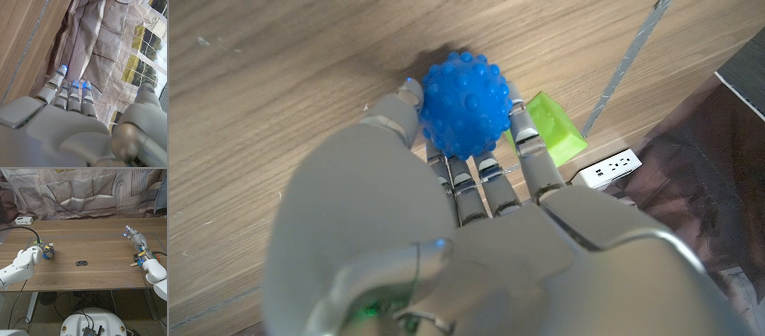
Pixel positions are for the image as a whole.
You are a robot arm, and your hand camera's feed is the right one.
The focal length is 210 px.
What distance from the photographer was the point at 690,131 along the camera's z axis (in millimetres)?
536

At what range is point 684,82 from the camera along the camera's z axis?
0.308m

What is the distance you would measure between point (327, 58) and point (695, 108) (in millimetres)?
800

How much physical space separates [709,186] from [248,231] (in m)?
0.867

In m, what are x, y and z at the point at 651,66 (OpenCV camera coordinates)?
(0.214, -0.111, 0.236)

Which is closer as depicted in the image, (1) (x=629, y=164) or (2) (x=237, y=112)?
(2) (x=237, y=112)

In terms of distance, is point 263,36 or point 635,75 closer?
point 263,36

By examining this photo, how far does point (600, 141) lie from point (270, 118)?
1.530 ft

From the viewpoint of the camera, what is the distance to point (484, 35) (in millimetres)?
134

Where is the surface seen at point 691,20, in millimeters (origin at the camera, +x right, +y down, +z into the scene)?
(216, -132, 197)

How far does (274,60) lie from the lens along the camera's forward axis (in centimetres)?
10.5

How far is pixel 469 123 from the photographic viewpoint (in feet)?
0.379

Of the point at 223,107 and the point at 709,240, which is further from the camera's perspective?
the point at 709,240

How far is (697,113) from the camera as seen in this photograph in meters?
0.533

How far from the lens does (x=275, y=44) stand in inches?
3.91

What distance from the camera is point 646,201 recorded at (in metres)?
0.540

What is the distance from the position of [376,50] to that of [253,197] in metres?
0.167
